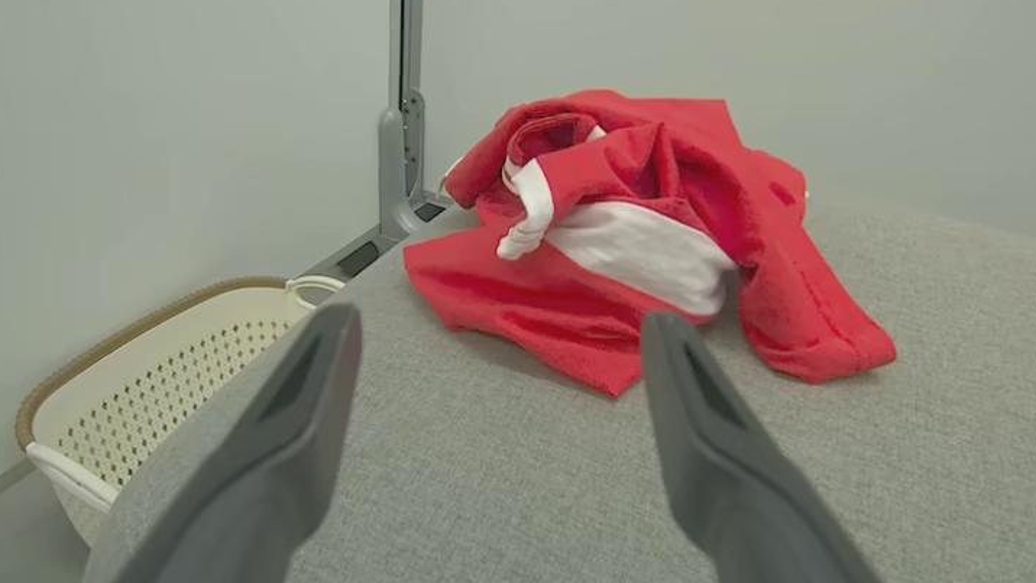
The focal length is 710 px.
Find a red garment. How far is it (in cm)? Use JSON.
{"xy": [630, 204], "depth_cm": 29.8}
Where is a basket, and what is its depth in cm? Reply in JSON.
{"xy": [109, 407], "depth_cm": 64.0}
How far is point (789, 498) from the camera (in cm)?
7.3
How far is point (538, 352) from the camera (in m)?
0.307
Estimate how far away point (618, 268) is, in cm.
30.1
